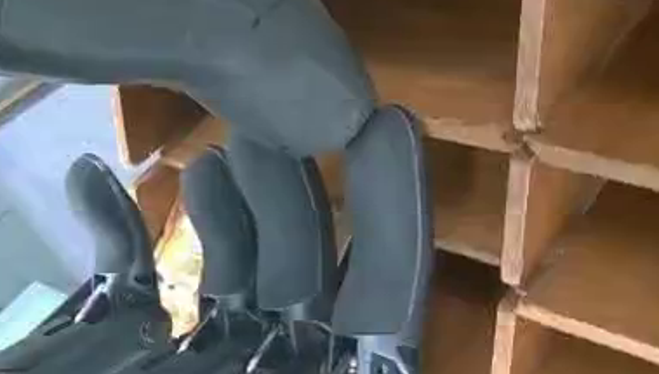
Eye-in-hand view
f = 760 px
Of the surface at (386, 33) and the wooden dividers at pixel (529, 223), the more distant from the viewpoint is the surface at (386, 33).
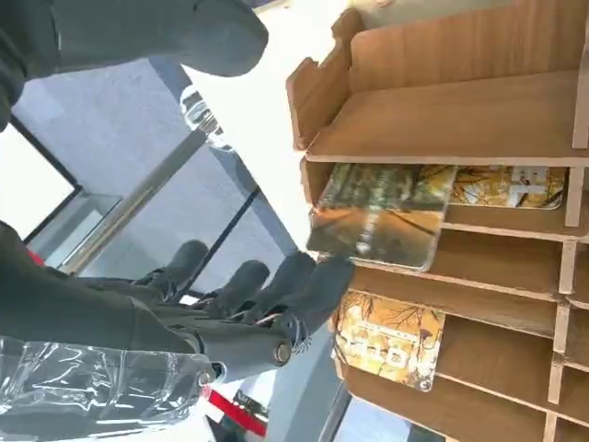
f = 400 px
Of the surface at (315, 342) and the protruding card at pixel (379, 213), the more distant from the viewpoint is the surface at (315, 342).
